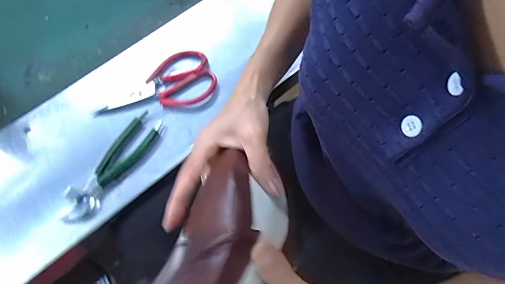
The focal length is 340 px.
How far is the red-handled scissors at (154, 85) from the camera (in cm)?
56.9
